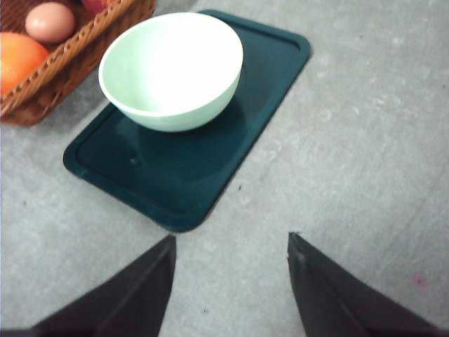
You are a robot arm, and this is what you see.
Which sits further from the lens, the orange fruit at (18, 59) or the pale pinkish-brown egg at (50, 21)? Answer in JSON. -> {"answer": "pale pinkish-brown egg"}
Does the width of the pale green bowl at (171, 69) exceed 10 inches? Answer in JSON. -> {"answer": false}
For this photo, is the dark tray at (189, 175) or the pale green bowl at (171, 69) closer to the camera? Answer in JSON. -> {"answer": "dark tray"}
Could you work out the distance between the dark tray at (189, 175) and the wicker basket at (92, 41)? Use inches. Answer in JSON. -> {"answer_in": 7.4}
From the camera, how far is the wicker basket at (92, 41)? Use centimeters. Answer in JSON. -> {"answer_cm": 34.7}
